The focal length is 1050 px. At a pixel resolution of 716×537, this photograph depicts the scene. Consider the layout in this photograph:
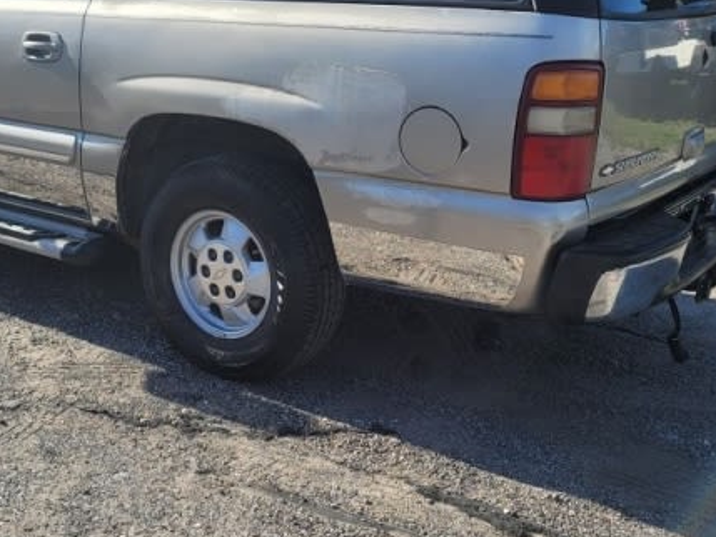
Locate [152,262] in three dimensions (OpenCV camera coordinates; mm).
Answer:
(-774, -22, 3909)

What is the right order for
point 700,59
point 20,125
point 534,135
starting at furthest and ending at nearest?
point 20,125
point 700,59
point 534,135

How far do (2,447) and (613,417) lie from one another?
6.76 feet

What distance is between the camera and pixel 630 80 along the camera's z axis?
10.3 feet

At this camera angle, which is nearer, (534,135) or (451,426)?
(534,135)

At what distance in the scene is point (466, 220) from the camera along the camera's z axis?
3138 millimetres

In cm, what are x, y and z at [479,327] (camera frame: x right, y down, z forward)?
(50, 24, 437)

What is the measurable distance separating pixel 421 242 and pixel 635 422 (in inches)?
41.6

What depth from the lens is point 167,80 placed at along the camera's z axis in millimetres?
3626

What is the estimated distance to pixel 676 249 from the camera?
3.31 metres

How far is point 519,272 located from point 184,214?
4.24 feet

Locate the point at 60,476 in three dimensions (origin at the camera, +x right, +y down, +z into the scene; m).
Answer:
(-0.91, 0.63, 3.16)

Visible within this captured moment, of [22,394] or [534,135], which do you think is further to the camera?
[22,394]

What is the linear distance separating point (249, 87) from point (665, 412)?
183cm

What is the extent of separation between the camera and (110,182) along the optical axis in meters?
3.94

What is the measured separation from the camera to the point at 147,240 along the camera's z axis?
3.89 metres

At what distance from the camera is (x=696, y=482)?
10.8 feet

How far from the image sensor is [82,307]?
4.63 m

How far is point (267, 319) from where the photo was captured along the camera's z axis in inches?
145

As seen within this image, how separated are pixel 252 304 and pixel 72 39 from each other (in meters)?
1.22

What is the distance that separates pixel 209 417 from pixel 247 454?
11.9 inches

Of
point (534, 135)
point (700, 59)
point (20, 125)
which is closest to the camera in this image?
point (534, 135)
